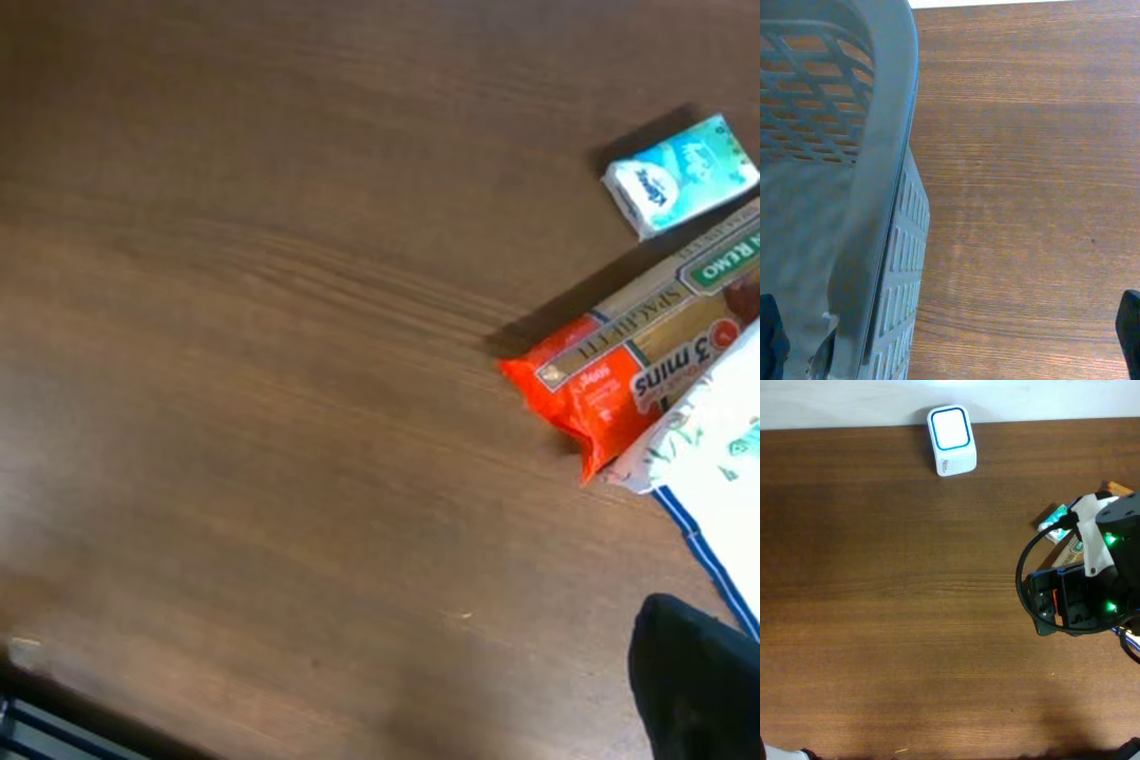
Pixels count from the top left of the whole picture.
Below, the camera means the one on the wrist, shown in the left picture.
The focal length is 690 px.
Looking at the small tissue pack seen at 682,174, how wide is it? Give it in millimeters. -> roughly 53 millimeters
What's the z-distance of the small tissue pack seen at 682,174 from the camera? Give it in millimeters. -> It's about 426 millimeters away.
